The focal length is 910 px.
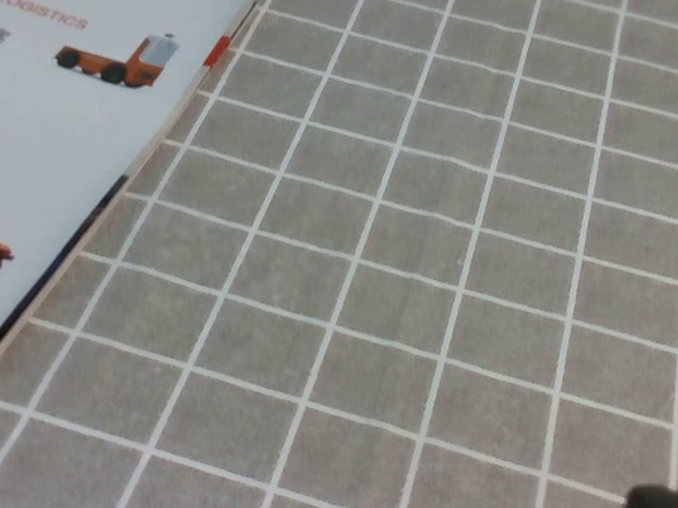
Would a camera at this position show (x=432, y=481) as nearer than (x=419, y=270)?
Yes

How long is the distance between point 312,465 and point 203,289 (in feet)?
0.304

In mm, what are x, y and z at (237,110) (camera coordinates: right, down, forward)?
(-51, -72, 459)

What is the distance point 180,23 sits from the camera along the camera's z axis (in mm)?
494

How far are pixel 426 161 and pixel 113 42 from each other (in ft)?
0.569

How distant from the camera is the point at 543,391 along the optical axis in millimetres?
374

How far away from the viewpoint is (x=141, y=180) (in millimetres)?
421

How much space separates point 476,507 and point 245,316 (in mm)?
121

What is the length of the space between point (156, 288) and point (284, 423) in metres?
0.083

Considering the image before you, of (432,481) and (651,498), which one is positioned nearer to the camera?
(651,498)

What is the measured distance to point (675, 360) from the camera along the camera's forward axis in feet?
1.286

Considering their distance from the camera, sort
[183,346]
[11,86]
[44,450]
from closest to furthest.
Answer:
1. [44,450]
2. [183,346]
3. [11,86]

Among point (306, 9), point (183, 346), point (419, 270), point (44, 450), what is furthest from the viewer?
point (306, 9)

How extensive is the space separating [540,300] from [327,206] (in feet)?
0.348

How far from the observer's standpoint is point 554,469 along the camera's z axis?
35.2 cm

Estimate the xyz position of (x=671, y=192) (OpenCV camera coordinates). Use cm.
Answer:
(16.4, -3.0, 45.8)

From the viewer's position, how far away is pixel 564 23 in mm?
536

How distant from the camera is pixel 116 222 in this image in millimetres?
404

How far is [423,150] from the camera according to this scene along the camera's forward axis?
456 millimetres

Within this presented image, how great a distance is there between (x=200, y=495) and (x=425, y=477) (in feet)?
0.279

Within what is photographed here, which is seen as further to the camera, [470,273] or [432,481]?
[470,273]

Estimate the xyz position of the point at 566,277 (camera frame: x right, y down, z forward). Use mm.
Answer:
(103, 11, 414)

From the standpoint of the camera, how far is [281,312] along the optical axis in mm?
383
